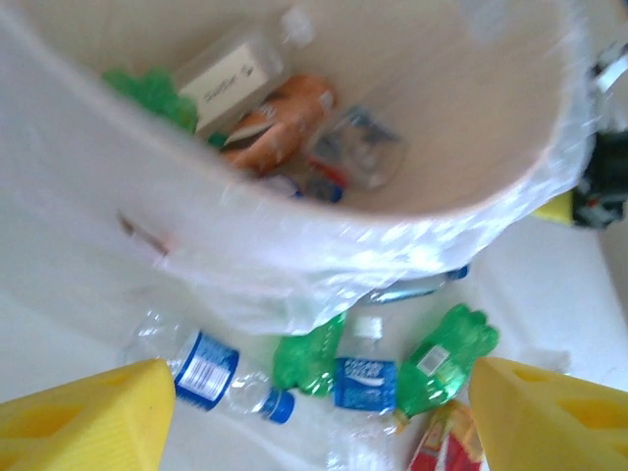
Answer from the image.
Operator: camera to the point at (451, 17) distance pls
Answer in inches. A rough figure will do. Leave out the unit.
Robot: 10
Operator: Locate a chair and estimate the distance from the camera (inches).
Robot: not visible
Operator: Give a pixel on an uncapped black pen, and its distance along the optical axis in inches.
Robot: not visible
